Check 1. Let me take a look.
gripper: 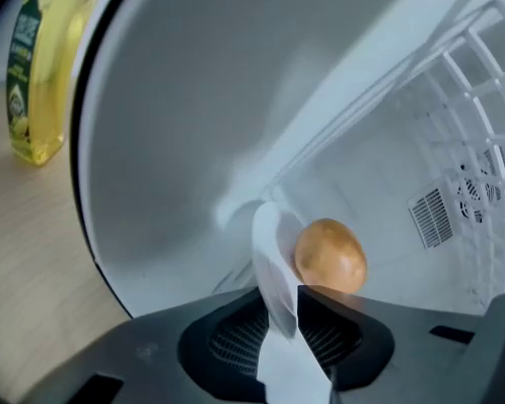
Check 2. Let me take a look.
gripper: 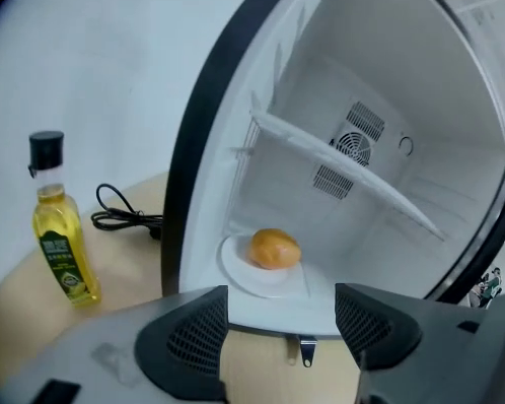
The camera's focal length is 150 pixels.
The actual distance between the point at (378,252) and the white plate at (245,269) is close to 11.4 inches.
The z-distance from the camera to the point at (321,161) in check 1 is 6.9 inches.
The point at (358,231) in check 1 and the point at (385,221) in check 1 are 1.6 inches apart.
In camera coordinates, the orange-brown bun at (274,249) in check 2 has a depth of 9.1 inches.
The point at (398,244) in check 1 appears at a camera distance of 5.8 inches.
